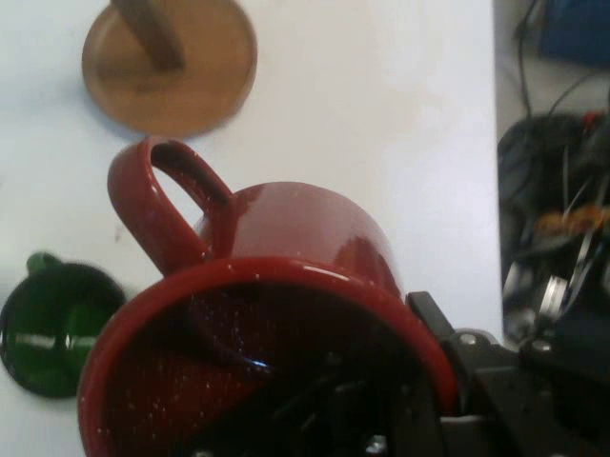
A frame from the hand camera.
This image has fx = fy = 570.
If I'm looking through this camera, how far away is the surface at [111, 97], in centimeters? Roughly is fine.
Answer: 49 cm.
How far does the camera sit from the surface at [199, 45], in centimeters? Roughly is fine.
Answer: 50 cm.
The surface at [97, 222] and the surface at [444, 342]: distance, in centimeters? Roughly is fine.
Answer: 40 cm.
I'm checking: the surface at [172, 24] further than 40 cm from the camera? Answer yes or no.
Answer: Yes.
